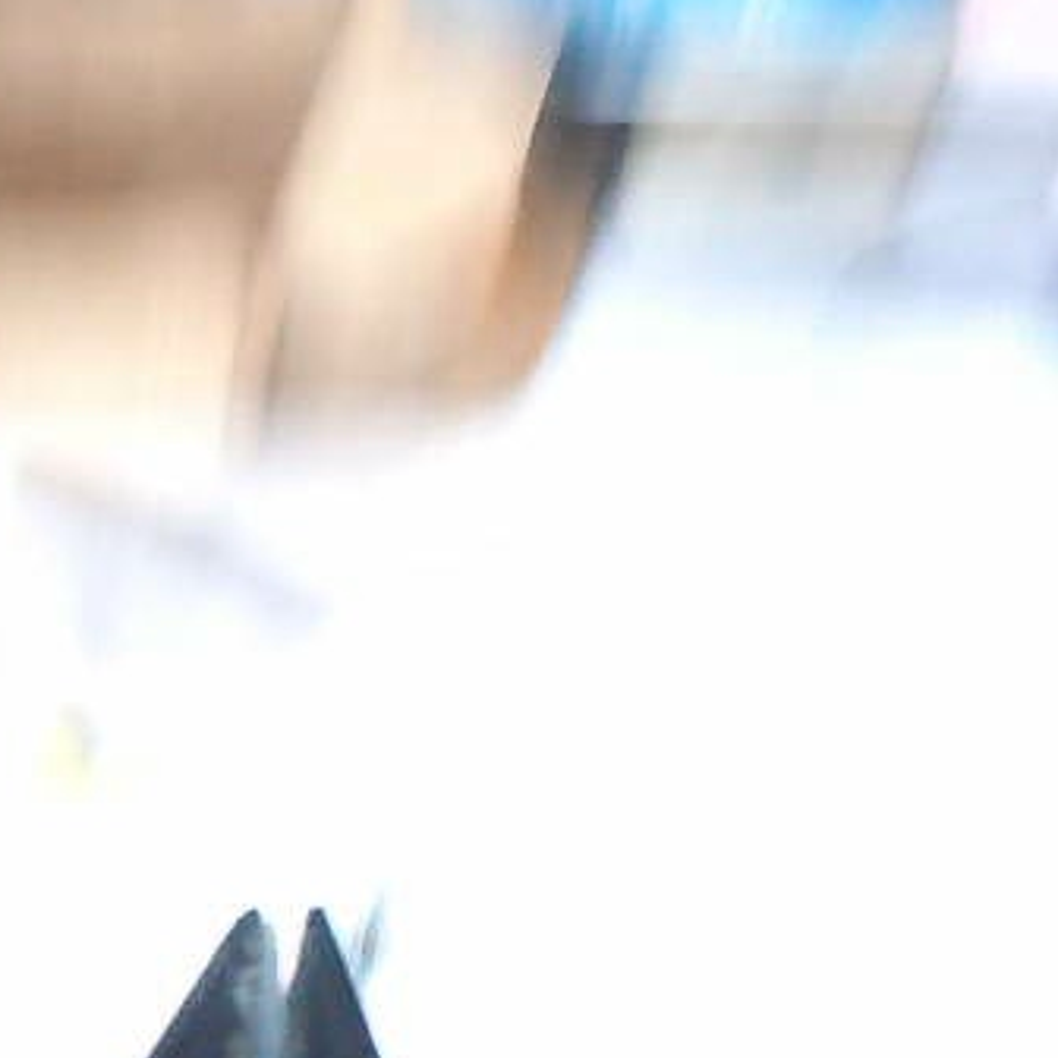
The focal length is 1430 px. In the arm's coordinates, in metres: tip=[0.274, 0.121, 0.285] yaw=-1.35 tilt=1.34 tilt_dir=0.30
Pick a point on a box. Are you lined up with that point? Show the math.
Box: at (127, 218)
Going straight down, the gripper lands: below the picture
Offset right in the picture: about -0.117 m
Offset up in the picture: about 0.249 m
Picture right, in the arm's axes = (cos(yaw), sin(yaw)) = (cos(-1.35), sin(-1.35)) = (0.219, -0.976)
Picture up, in the arm's axes = (-sin(yaw), cos(yaw)) = (0.976, 0.219)
Move = offset right * picture right + offset up * picture up = -0.117 * (0.219, -0.976) + 0.249 * (0.976, 0.219) = (0.217, 0.169) m
New position = tip + move = (0.274, 0.121) + (0.217, 0.169) = (0.491, 0.290) m
Distance to move = sqrt(0.217^2 + 0.169^2) = 0.275 m
Lined up (within 0.02 m)? 0.275 >= 0.02, so no
